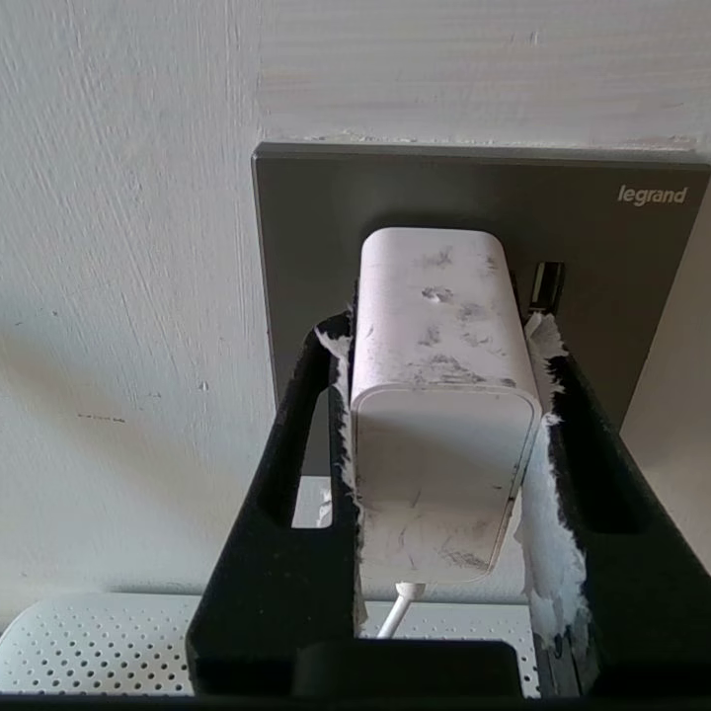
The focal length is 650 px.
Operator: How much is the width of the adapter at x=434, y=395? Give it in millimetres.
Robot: 30 millimetres.
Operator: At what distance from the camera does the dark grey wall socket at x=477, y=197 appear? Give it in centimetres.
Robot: 13.4 centimetres.
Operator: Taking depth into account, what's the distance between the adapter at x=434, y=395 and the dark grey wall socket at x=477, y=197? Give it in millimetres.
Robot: 54 millimetres.
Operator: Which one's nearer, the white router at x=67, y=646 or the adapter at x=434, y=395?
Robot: The adapter.
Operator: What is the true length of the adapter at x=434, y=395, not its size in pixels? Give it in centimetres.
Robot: 7.2 centimetres.
